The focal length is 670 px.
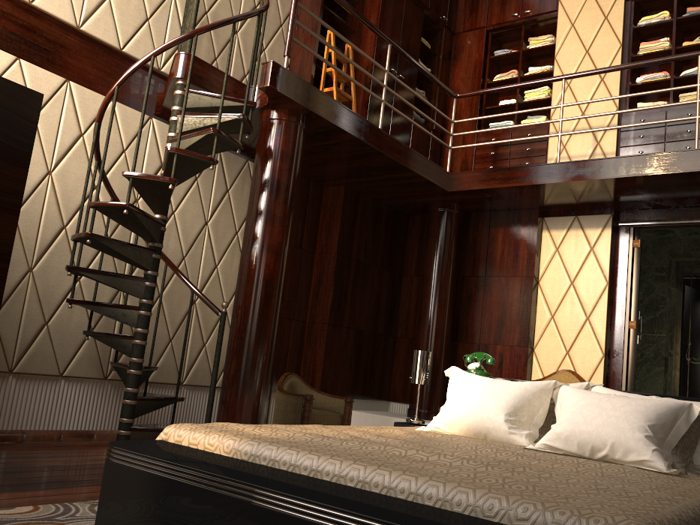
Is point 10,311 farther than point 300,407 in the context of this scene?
No

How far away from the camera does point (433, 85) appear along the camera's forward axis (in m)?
6.75

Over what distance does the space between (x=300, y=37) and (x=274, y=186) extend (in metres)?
2.01

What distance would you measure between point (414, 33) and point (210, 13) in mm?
2209

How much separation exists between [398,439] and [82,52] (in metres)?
3.37

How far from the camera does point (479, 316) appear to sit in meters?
5.94

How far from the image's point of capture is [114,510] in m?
1.75

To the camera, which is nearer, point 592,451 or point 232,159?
point 592,451

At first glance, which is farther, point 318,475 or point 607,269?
point 607,269

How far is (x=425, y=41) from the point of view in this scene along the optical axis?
6635mm

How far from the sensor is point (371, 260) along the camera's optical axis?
6114mm

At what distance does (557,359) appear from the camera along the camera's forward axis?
552 centimetres

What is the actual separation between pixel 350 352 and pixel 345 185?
1.46m

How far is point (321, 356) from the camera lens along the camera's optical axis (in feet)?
18.3

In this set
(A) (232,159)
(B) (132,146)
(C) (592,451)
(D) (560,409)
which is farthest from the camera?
(A) (232,159)

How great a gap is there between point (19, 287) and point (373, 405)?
3343mm

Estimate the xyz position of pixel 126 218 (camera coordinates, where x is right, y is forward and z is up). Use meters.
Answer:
(-1.22, 3.65, 0.24)

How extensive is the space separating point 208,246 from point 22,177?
232 cm

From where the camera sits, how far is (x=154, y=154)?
4546 mm

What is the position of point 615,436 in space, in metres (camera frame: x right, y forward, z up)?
(0.94, 2.33, -0.62)

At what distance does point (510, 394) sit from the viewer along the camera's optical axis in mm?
2680

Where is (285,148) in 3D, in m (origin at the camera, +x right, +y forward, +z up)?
(-0.41, 4.23, 0.73)

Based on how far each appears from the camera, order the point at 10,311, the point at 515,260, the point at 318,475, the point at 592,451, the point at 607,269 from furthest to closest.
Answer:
the point at 515,260, the point at 607,269, the point at 10,311, the point at 592,451, the point at 318,475
